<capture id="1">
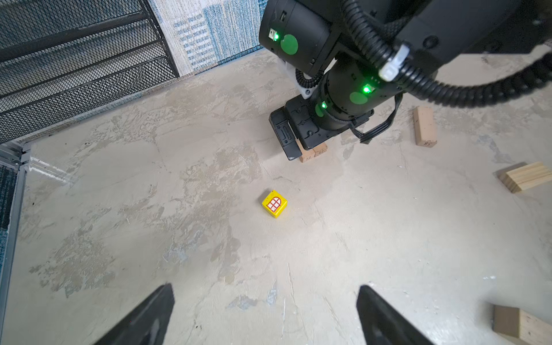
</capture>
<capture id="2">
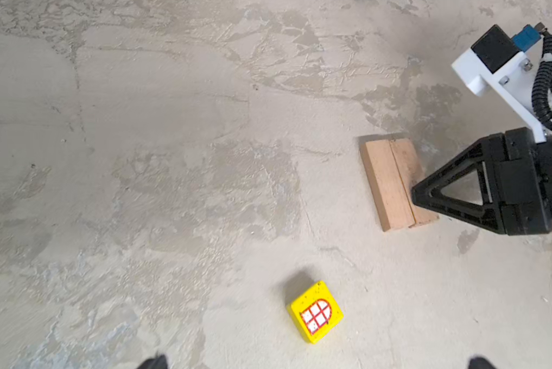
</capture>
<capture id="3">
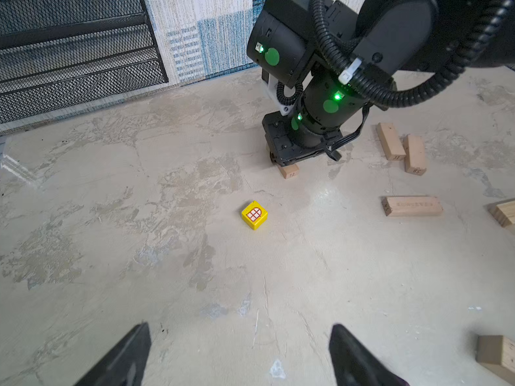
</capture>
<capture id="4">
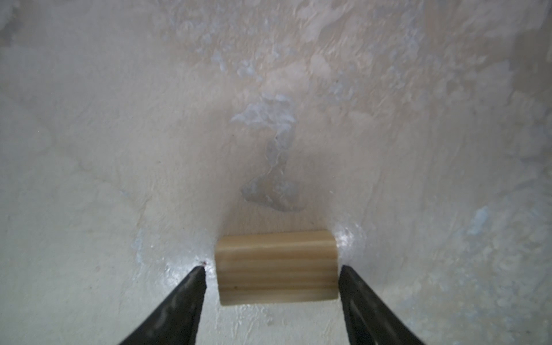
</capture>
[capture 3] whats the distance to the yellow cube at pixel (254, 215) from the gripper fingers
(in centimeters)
23

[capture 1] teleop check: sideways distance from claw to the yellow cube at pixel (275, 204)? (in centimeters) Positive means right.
2

